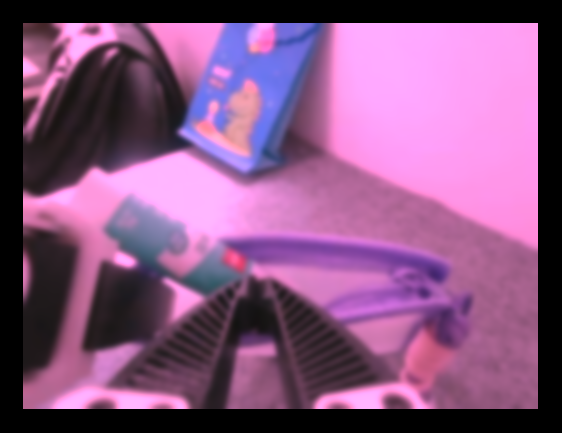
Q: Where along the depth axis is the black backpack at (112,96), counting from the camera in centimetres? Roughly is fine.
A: about 70 centimeters
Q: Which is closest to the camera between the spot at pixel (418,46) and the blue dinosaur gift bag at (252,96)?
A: the spot at pixel (418,46)
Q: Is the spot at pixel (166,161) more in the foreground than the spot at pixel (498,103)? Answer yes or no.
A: no
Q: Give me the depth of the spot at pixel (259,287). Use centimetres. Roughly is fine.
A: about 13 centimeters
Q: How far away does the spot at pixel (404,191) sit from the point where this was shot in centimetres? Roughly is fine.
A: about 46 centimeters
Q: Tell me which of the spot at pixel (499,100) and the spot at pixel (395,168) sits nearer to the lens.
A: the spot at pixel (499,100)
